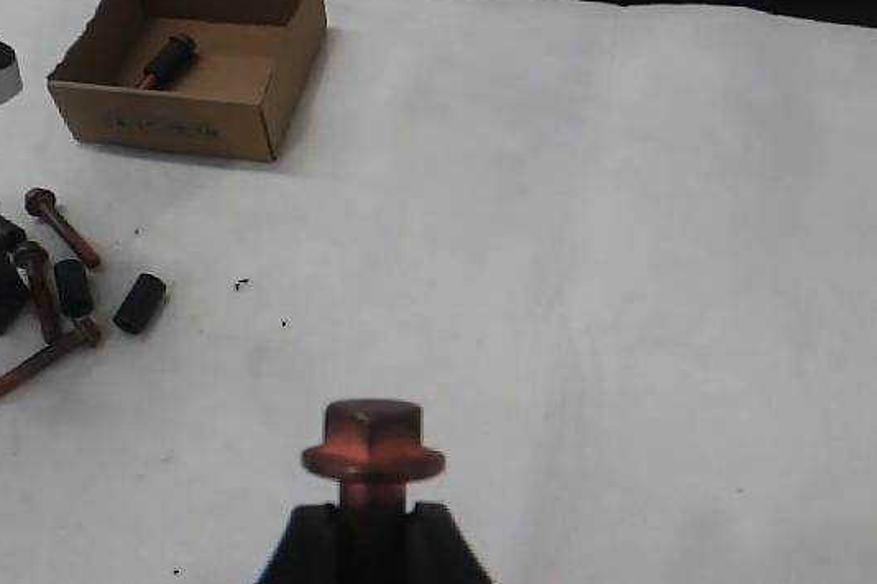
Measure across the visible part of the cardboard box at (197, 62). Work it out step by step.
Actual span ~ 17.3 cm
Opposite edges: (61, 62), (316, 62)
Span in pixels = 316 - 61 = 255 px
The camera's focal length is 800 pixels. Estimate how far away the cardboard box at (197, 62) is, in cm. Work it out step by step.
Depth = focal length * actual span / span in pixels = 800 * 17.3 / 255 = 54.3 cm
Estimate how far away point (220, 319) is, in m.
0.473
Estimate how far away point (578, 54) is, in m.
0.570
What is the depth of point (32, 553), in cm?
40.4
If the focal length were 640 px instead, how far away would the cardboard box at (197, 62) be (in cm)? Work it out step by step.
Depth = focal length * actual span / span in pixels = 640 * 17.3 / 255 = 43.4 cm
